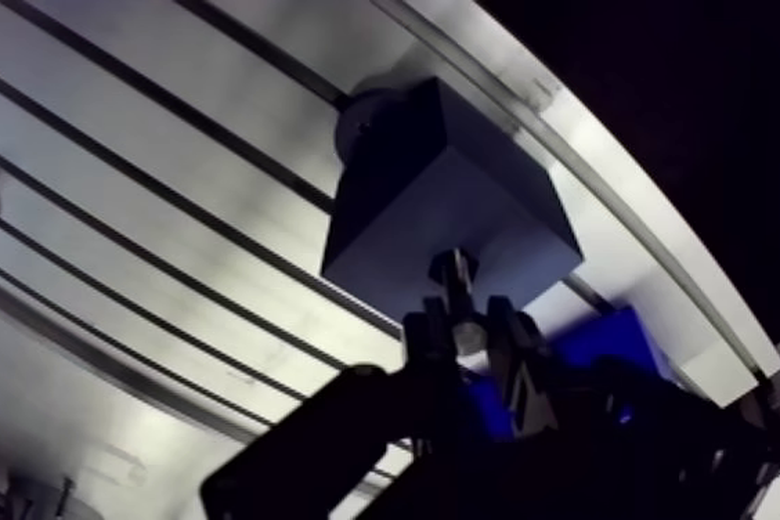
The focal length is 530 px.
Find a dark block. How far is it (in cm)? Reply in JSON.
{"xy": [444, 190], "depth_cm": 17.9}
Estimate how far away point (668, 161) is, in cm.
118.7
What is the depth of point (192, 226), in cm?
28.3
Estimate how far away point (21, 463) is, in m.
0.50
